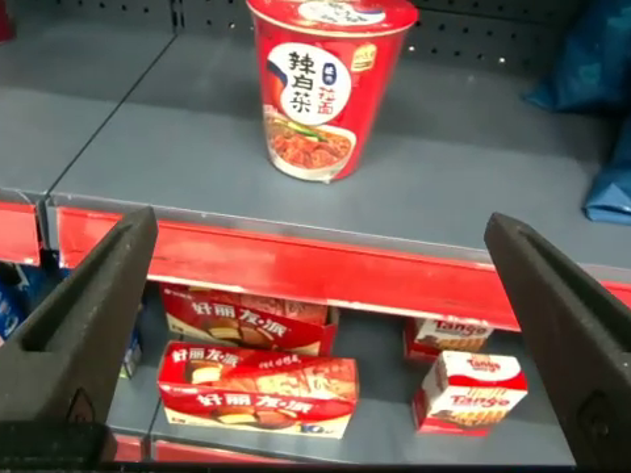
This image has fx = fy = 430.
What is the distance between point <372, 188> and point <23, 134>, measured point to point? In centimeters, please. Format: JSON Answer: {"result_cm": 26.1}
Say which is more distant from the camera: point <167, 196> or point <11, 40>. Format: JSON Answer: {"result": "point <11, 40>"}
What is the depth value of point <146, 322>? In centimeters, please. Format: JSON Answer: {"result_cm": 65.7}
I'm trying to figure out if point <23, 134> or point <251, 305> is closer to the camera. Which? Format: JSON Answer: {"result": "point <23, 134>"}
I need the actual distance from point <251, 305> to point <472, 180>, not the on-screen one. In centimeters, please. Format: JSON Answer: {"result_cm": 35.0}
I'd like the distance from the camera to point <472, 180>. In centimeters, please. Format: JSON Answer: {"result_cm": 33.3}
